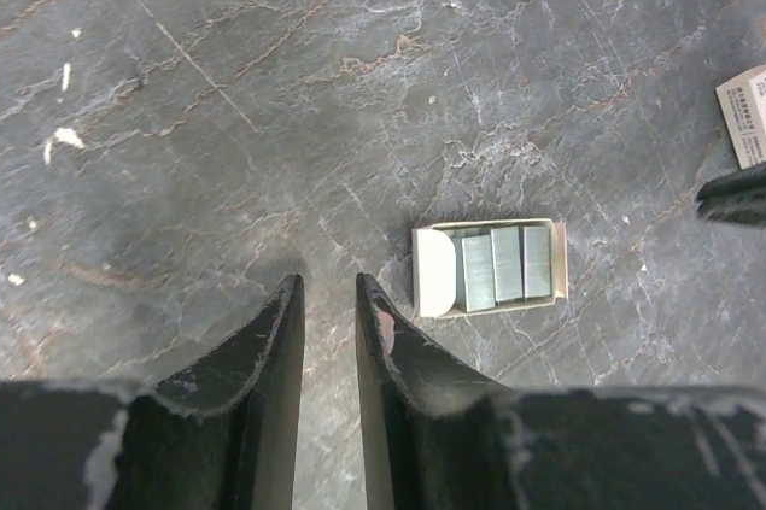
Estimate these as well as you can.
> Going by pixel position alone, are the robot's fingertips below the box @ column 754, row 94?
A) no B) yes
B
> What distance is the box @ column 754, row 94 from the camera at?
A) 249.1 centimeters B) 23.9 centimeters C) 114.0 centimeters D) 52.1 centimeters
B
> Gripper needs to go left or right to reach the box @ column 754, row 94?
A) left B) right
B
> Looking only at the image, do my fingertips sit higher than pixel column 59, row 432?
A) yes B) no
A
